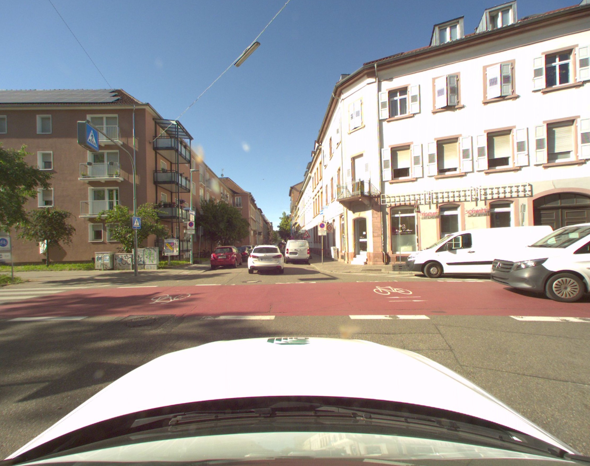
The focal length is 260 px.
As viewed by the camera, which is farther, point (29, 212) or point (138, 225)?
point (29, 212)

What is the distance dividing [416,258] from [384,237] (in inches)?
211

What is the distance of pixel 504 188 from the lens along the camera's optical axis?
1389 centimetres

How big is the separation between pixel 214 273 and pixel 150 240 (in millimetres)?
9317

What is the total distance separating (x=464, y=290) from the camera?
7.39 meters

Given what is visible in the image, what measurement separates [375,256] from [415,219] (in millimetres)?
3136

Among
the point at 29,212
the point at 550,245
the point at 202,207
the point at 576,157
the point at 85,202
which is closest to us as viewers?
the point at 550,245

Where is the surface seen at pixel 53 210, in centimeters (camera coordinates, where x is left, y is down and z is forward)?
(1851, -170, 1888)

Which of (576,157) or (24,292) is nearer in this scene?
(24,292)

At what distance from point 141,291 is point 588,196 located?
20.2m

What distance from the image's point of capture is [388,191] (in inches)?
627

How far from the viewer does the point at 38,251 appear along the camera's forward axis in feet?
61.3

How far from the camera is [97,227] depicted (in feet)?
63.5

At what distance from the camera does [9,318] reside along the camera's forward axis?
5032 mm

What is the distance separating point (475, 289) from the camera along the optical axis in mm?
7416

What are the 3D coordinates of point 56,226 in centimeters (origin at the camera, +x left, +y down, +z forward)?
(1590, -43, 1640)

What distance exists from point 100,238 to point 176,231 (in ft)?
20.7

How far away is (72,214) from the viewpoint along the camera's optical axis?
61.9 ft

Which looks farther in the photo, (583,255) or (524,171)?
(524,171)

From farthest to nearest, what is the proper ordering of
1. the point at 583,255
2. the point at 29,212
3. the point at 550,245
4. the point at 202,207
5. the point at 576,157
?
1. the point at 202,207
2. the point at 29,212
3. the point at 576,157
4. the point at 550,245
5. the point at 583,255

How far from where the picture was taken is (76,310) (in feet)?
18.7

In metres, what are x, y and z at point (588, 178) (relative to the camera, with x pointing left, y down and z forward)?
(-14.01, -2.56, 12.93)

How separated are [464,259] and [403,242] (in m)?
5.85
